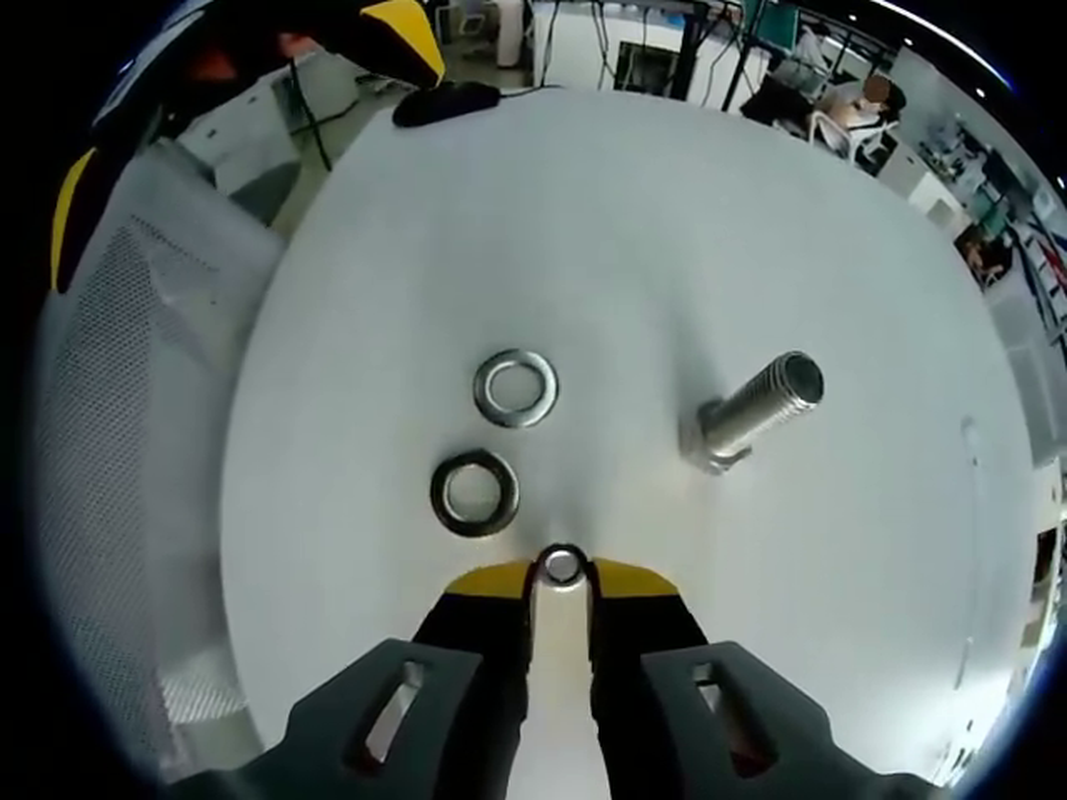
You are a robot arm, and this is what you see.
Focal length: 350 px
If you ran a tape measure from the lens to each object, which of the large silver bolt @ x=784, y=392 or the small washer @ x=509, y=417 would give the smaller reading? The large silver bolt
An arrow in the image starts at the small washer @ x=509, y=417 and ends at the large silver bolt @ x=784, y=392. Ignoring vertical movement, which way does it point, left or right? Right
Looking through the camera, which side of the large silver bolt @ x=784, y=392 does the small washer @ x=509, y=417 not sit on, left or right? Right
